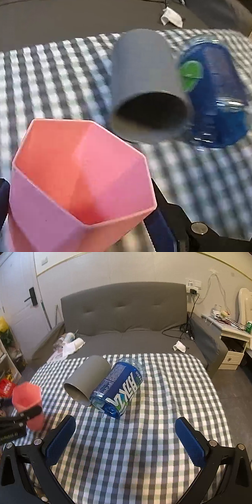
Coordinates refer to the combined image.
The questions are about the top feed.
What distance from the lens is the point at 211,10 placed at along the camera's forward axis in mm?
803

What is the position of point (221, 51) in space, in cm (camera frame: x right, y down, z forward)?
(10.4, -7.6, 22.5)

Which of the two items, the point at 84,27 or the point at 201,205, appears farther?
the point at 84,27

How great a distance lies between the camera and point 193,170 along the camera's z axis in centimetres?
21.4

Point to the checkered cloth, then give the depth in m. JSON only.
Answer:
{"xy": [6, 90], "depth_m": 0.240}

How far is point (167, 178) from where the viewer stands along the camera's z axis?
20.6cm

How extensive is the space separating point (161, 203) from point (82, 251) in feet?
0.124

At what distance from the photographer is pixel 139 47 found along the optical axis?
0.209 metres

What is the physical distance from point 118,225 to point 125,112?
158mm

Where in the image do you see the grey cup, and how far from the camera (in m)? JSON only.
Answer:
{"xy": [145, 86], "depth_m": 0.176}

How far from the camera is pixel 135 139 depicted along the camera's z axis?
0.223m

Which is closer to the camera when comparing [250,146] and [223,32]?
[250,146]

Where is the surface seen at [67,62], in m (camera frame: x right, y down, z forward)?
(-0.072, -0.080, 0.280)

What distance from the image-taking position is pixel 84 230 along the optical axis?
7.5cm

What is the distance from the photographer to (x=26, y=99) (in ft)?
0.776

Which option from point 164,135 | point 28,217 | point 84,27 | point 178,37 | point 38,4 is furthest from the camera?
point 38,4

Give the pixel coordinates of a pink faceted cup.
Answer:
[78,197]

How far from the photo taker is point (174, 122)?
0.220 metres

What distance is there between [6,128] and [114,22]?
63.6 cm

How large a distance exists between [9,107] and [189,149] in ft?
0.627
